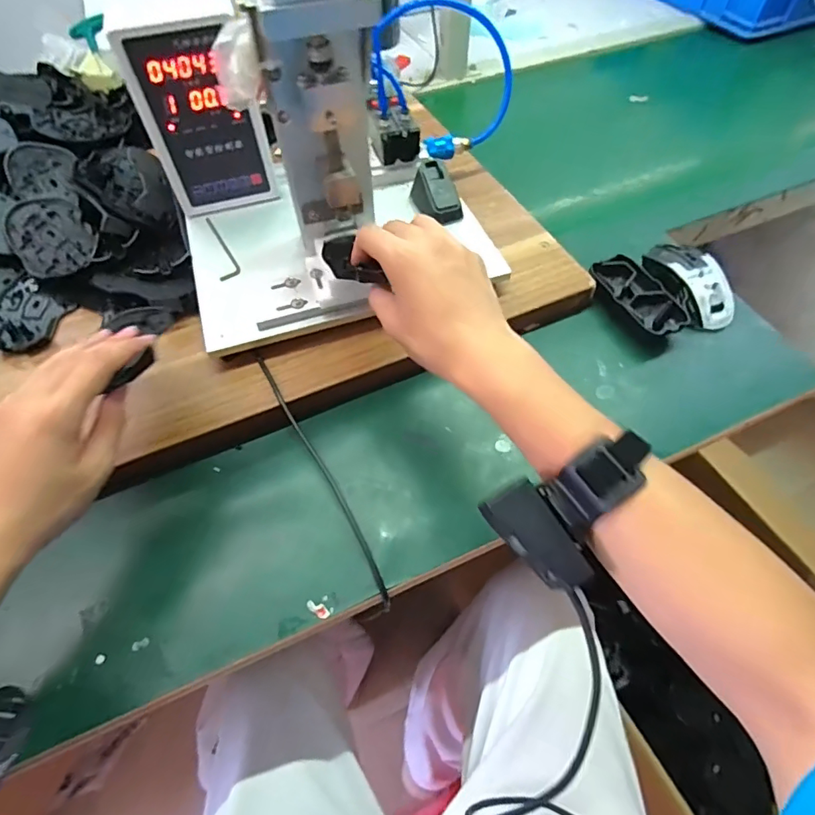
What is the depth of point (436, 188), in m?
0.525
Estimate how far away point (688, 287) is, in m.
0.519
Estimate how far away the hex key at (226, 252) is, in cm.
53.2
